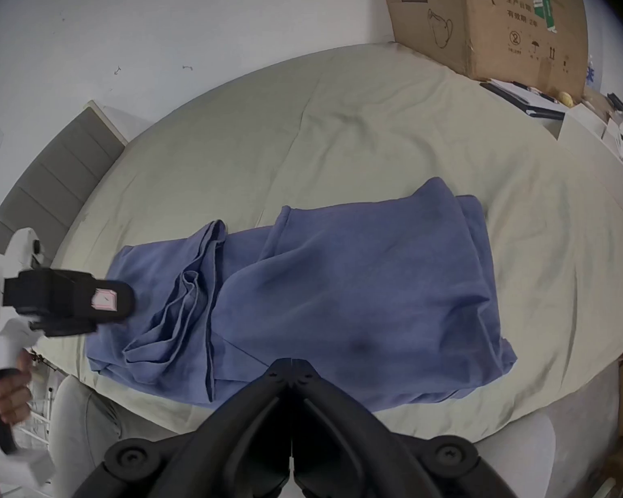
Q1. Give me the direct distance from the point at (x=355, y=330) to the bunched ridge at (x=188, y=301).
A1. Roughly 14.5 cm in a straight line.

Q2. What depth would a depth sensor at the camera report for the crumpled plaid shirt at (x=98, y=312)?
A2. I can't tell, because I don't see any crumpled plaid shirt.

